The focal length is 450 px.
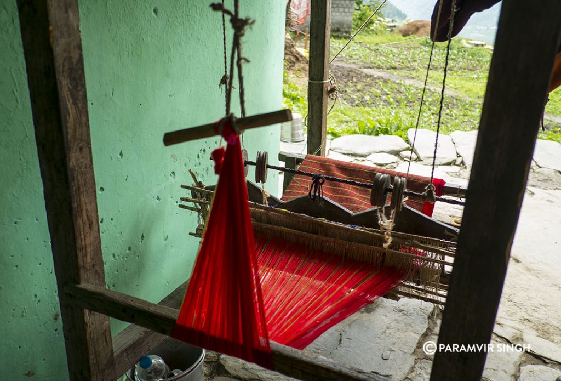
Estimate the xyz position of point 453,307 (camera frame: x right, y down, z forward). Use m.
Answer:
(0.40, 0.27, 1.05)

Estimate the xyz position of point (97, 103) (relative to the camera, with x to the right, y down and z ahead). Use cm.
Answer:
(-71, -33, 174)

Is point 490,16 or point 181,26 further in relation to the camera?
point 490,16

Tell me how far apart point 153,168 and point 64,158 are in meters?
0.86

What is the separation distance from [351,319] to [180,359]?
106 centimetres

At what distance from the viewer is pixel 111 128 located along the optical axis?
1825mm

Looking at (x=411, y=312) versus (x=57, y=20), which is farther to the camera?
(x=411, y=312)

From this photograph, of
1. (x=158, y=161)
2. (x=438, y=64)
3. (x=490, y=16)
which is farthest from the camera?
(x=490, y=16)

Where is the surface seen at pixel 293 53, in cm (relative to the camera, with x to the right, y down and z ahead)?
(26, -279, 917)

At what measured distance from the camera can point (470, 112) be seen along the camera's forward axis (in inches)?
315

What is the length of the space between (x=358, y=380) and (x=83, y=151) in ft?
3.23

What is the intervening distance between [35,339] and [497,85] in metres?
1.73

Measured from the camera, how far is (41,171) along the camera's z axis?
1.32m

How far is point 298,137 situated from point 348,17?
740 cm

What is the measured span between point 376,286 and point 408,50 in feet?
37.1

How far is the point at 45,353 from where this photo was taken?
5.66ft

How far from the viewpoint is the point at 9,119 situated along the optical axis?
1423 mm

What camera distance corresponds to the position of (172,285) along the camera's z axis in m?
2.47

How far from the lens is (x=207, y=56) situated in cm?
240

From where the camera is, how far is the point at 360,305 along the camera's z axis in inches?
58.2

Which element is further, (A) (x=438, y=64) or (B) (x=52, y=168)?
(A) (x=438, y=64)

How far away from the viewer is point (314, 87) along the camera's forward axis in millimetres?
2895

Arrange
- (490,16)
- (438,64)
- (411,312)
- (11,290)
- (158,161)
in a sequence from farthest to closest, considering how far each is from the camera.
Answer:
(490,16) > (438,64) > (411,312) > (158,161) > (11,290)
